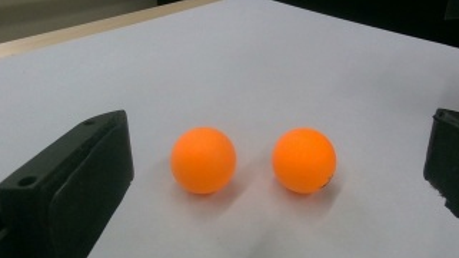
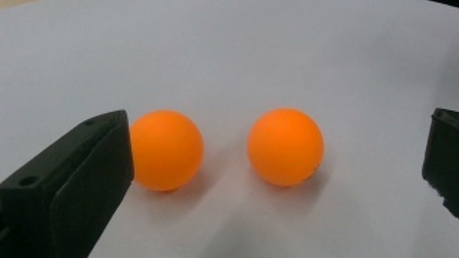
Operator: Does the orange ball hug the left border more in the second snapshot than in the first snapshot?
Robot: No.
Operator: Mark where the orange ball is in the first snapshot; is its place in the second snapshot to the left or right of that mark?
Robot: Right.
